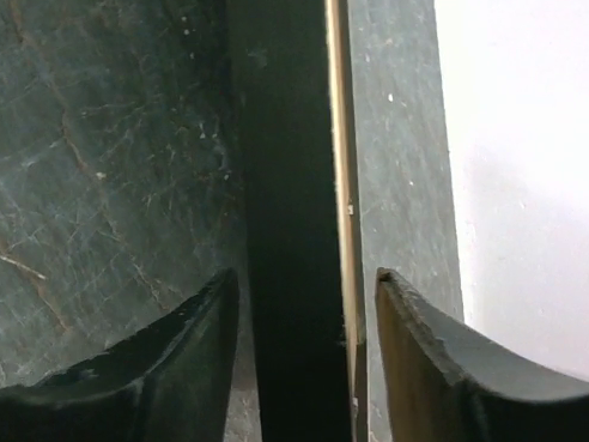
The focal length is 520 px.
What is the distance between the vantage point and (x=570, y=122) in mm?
594

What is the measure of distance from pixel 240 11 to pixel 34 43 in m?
0.18

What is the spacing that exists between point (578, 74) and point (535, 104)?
5.5 centimetres

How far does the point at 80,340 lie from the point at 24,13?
0.500 feet

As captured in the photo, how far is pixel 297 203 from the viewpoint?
10.1 cm

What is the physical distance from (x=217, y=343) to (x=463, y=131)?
0.62m

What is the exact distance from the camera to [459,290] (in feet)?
2.28

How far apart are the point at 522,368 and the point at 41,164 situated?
0.23m

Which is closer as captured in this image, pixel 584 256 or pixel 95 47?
pixel 95 47

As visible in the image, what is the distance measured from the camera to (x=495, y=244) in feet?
2.25

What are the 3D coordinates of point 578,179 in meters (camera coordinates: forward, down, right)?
(0.606, -0.050, 0.341)

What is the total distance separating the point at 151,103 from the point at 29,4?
74 millimetres

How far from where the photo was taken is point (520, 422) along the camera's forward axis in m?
0.05

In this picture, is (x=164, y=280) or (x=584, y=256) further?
(x=584, y=256)

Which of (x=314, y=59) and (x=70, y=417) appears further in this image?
(x=314, y=59)

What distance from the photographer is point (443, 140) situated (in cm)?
63.7

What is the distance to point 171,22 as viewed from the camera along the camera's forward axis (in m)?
0.30

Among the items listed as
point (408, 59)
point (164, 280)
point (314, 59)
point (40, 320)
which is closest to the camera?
point (314, 59)

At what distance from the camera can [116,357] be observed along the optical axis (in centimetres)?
8.6

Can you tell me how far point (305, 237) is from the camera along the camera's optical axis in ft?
0.33

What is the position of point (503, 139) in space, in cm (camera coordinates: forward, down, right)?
(64.0, -10.2, 26.3)

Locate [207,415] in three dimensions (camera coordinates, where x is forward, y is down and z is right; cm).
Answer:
(10.4, 3.9, -1.7)

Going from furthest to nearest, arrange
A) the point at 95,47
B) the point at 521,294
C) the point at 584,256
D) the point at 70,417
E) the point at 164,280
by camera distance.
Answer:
the point at 521,294, the point at 584,256, the point at 164,280, the point at 95,47, the point at 70,417
